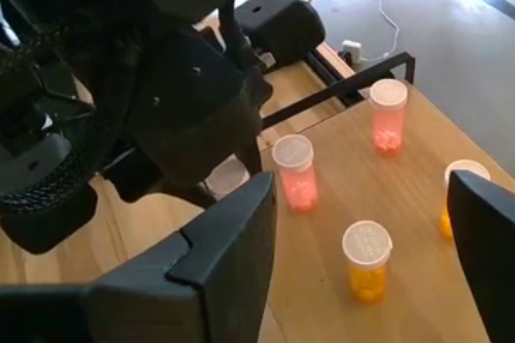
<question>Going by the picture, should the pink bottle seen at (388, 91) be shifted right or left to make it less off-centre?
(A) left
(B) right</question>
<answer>(A)</answer>
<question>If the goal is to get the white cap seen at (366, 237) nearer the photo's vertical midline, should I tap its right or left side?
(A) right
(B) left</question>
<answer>(A)</answer>
